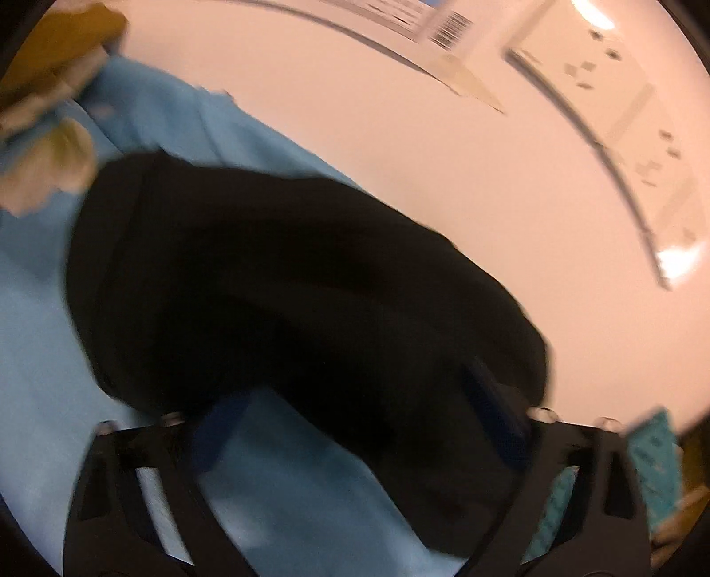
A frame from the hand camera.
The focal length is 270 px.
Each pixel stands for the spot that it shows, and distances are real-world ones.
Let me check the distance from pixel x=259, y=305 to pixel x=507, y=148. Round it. As the crow flies, pixel x=259, y=305 to pixel x=507, y=148 is 0.17 m.
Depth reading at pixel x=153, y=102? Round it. The scene depth at pixel x=153, y=102 is 0.12 m.
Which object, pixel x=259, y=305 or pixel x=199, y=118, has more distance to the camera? Comparing pixel x=199, y=118 and pixel x=259, y=305, the more distant object is pixel x=199, y=118.
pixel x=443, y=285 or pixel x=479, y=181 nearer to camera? Comparing how far pixel x=443, y=285 and pixel x=479, y=181 are from the camera, the nearer is pixel x=443, y=285.
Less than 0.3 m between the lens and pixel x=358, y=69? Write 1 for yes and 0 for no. 1
